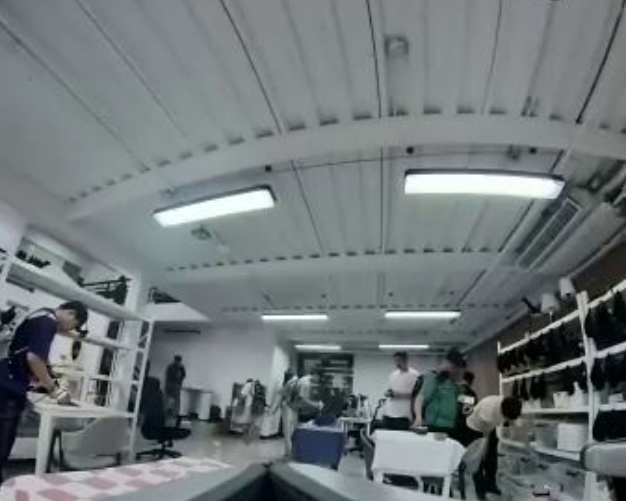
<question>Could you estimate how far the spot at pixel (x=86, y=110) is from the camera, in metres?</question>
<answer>1.754 metres</answer>
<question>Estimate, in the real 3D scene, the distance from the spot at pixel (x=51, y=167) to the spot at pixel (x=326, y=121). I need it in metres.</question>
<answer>2.640 metres</answer>
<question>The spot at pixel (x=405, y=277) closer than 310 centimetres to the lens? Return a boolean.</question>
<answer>false</answer>
